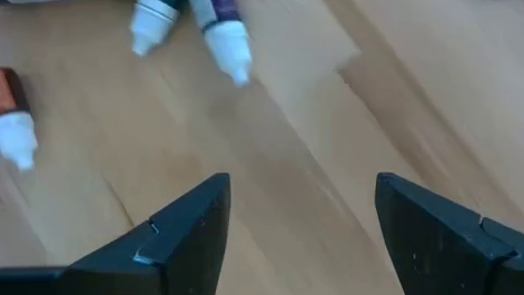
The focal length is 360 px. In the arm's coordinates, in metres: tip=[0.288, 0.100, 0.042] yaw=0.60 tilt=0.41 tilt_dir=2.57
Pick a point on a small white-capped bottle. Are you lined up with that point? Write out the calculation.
Small white-capped bottle: pixel (2, 102)
Spot straight below the gripper: (320, 175)
Offset right in the picture ≈ -0.142 m
Offset up in the picture ≈ 0.032 m
Picture right, in the arm's axes = (cos(yaw), sin(yaw)) = (cos(0.60), sin(0.60)) = (0.825, 0.565)
Picture up, in the arm's axes = (-sin(yaw), cos(yaw)) = (-0.565, 0.825)
Move = offset right · picture right + offset up · picture up = -0.142 · (0.825, 0.565) + 0.032 · (-0.565, 0.825) = (-0.135, -0.054) m
Target = tip + move = (0.288, 0.100) + (-0.135, -0.054) = (0.153, 0.046) m
Distance to move = √((-0.135)² + (-0.054)²) = 0.145 m
Lined up (within 0.02 m)? 0.145 ≥ 0.02, so no
